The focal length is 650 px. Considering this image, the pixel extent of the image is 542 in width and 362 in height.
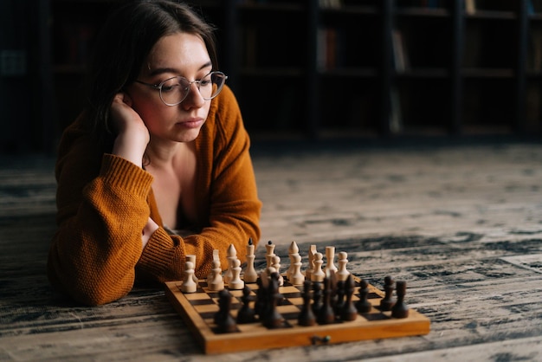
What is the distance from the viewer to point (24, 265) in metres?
1.77

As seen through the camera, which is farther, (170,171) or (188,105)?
(170,171)

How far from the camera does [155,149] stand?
5.57ft

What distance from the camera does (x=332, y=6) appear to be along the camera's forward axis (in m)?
4.73

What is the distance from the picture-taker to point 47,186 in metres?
3.17

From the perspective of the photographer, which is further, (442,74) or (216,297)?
(442,74)

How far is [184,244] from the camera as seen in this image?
1.50 metres

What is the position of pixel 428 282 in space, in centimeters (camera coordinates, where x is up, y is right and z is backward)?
(-25, 38, -159)

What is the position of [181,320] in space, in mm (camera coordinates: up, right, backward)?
(-277, -177, -1295)

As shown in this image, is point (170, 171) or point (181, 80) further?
point (170, 171)

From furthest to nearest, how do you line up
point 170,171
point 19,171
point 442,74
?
point 442,74 → point 19,171 → point 170,171

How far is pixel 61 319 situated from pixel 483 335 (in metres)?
0.82

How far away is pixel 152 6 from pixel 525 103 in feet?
15.5

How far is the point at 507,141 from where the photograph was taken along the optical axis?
5496 millimetres

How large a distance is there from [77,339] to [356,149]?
3.93m

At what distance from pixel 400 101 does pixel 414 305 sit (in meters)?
4.13

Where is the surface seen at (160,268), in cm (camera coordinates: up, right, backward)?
(-20, -25, -148)

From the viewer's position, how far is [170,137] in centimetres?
154

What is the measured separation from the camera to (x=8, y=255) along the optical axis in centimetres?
189

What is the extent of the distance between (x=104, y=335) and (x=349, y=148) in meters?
3.91

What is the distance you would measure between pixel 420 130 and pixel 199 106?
3890 mm

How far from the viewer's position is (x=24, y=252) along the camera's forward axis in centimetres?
193

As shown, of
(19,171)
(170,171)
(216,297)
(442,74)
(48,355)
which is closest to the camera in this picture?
(48,355)
